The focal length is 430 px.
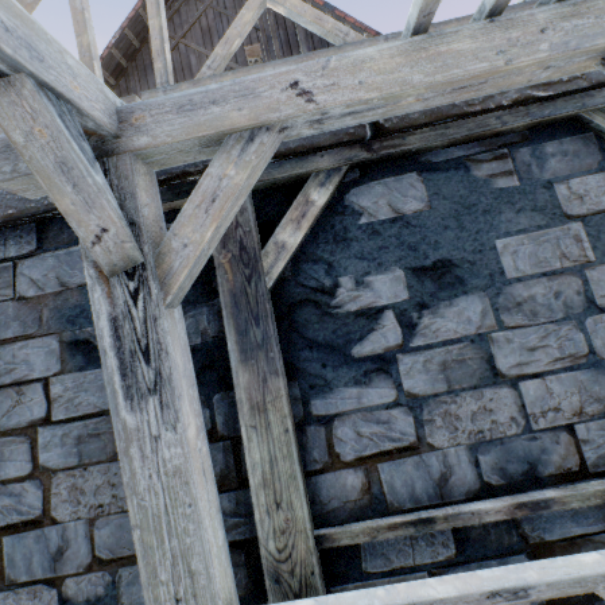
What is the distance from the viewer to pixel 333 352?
7.76 feet

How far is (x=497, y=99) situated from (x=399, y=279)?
111 cm

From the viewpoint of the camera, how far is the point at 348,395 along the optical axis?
7.64 feet

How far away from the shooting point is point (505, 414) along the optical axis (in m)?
2.26

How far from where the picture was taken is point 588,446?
7.25ft

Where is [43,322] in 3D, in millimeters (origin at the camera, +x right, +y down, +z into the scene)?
(-1510, 107, 2516)

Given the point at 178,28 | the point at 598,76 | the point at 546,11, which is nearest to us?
the point at 546,11

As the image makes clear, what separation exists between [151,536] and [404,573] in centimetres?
126

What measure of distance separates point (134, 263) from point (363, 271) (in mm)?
1257

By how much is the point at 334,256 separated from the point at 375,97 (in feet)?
3.28

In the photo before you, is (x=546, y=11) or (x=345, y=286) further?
(x=345, y=286)

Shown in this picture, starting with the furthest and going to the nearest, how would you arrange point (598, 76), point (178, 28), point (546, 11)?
point (178, 28), point (598, 76), point (546, 11)

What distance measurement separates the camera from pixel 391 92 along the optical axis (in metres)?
1.57

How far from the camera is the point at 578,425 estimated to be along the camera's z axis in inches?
87.6

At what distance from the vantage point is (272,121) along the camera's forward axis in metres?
1.61

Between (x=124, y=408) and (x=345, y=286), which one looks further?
(x=345, y=286)

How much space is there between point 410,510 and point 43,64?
7.78ft

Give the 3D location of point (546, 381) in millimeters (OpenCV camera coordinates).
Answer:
(1244, 395, 2262)

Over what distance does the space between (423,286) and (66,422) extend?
2.10 meters

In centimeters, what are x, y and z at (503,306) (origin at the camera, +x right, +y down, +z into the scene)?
(107, 1, 233)

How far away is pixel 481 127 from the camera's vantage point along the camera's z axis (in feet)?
7.72

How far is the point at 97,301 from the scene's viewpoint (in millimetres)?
1637

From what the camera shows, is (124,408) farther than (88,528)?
No
